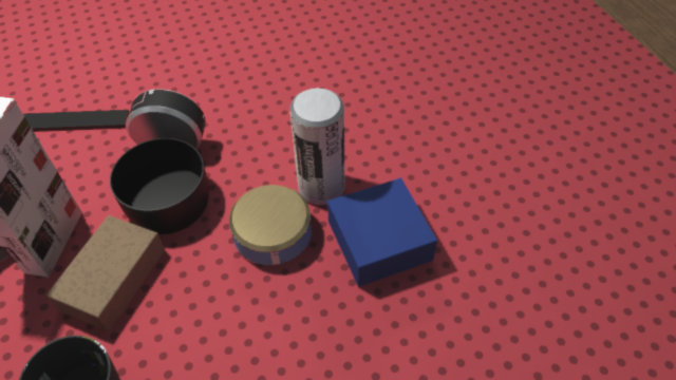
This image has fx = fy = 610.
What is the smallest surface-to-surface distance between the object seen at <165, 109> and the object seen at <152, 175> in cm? 1 centimetre
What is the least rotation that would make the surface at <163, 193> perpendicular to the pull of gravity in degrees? 0°
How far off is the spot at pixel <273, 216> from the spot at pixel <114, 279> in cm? 17 centimetres
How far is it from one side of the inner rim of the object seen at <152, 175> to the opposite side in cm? 10 centimetres
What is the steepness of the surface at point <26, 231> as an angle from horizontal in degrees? 90°
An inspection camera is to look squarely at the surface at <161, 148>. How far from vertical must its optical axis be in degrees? 89°
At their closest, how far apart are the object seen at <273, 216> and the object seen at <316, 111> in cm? 1 centimetre
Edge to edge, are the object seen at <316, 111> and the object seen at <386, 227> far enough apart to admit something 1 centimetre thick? yep
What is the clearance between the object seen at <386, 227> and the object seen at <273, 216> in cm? 2 centimetres
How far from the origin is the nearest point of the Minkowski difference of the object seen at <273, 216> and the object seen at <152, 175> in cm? 4 centimetres
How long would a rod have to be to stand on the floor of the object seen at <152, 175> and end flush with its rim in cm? 5 centimetres
